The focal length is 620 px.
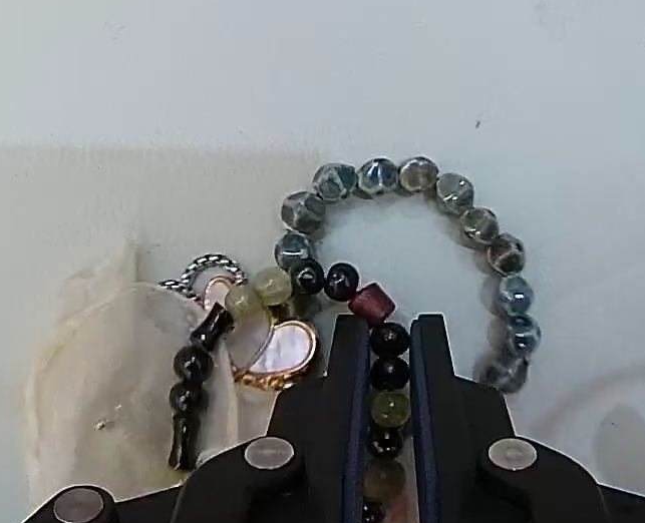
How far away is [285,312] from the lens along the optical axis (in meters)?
0.134

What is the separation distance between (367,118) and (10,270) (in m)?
0.094

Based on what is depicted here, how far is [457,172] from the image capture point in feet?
0.472

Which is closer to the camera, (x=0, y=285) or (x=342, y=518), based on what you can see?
(x=342, y=518)

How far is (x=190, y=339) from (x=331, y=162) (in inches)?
2.04

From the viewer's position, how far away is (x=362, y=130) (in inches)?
5.67

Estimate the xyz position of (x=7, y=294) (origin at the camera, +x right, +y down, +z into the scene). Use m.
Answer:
(-0.076, 0.010, 0.135)

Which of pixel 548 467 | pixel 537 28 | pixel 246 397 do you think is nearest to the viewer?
pixel 548 467

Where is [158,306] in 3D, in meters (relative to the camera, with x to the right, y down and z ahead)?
(-0.036, 0.010, 0.134)

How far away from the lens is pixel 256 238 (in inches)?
5.51

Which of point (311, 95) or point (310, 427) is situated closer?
point (310, 427)

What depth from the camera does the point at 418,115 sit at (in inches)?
5.71

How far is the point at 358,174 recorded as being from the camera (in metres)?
0.140

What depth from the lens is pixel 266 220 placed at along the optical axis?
0.461ft

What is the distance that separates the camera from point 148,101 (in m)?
0.143

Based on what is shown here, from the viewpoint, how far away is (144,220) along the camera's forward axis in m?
0.139

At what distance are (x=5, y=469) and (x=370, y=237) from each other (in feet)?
0.346

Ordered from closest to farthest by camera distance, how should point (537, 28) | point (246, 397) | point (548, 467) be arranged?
point (548, 467), point (246, 397), point (537, 28)

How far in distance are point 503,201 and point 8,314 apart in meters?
0.122

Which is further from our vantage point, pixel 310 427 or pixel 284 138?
pixel 284 138

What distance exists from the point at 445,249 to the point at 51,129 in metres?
0.100

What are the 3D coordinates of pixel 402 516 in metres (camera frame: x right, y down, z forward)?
(0.017, 0.058, 0.130)
